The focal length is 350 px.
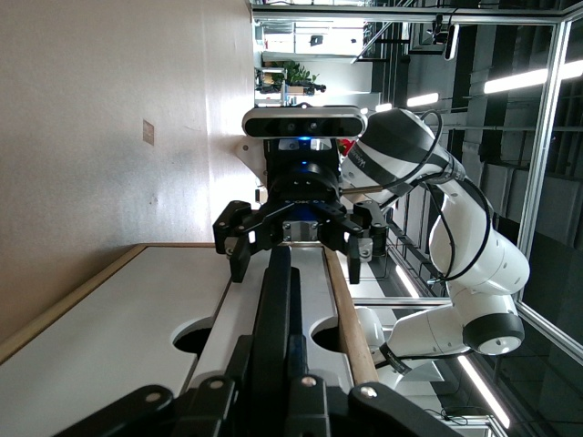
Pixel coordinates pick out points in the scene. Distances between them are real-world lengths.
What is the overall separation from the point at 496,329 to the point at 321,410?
0.531 meters

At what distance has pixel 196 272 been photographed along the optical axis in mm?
295

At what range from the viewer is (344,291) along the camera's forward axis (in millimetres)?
240

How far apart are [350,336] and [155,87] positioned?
0.365m

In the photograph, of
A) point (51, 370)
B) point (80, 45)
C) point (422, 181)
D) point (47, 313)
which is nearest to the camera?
point (51, 370)

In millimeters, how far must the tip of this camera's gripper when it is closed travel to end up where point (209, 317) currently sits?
77

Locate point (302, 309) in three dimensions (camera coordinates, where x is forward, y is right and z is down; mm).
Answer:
(219, 5, 54)

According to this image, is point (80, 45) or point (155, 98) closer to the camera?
point (80, 45)

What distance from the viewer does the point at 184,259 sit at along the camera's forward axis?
1.056 ft

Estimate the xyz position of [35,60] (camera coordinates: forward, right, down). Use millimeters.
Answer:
(222, -164, -103)

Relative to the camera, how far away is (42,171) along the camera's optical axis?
0.742 feet

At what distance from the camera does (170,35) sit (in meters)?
0.463

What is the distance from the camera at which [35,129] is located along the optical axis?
22.0 centimetres

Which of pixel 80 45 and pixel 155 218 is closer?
pixel 80 45

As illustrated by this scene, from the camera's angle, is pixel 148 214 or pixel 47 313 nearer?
pixel 47 313

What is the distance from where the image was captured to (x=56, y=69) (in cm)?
23.9

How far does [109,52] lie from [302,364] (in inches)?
12.52

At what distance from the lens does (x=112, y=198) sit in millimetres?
316

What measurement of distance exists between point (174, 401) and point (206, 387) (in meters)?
0.011

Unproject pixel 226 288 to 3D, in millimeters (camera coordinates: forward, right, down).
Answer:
(267, -51, 50)

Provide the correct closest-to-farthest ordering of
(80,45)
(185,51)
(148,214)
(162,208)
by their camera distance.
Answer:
(80,45)
(148,214)
(162,208)
(185,51)

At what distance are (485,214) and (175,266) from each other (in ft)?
1.413

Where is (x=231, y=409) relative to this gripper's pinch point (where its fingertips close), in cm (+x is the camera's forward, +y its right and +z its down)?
(-5.6, -0.9, -0.5)

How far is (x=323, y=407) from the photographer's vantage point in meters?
0.099

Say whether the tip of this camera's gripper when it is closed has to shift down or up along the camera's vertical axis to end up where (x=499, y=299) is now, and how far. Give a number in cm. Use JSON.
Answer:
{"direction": "down", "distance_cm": 5.8}

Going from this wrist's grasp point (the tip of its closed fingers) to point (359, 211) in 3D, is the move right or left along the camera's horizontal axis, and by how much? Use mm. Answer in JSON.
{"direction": "right", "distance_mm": 65}

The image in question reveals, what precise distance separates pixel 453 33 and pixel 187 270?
1374mm
